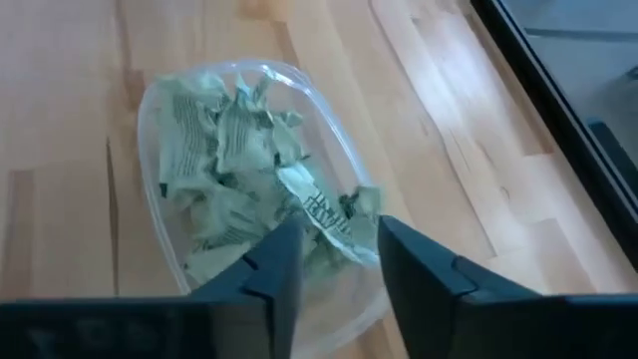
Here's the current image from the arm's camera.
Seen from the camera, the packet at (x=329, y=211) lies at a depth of 6 inches.
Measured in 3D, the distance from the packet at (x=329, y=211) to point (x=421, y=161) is 5 inches.
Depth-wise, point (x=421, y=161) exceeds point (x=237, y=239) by 4 inches.
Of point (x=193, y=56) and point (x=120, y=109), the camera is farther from point (x=193, y=56).
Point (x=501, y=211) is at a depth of 10 inches.
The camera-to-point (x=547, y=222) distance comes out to 10 inches.
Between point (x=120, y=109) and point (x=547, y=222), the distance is 12 inches.
